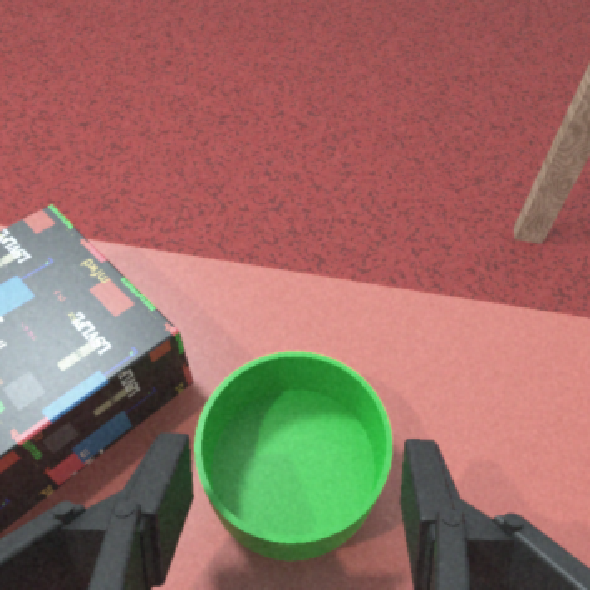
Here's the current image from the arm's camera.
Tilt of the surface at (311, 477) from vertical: 90°
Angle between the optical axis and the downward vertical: 37°
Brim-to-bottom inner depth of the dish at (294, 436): 26mm
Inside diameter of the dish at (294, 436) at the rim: 64mm
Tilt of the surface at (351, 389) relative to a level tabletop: 88°
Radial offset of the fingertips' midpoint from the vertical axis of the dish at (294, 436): 15mm
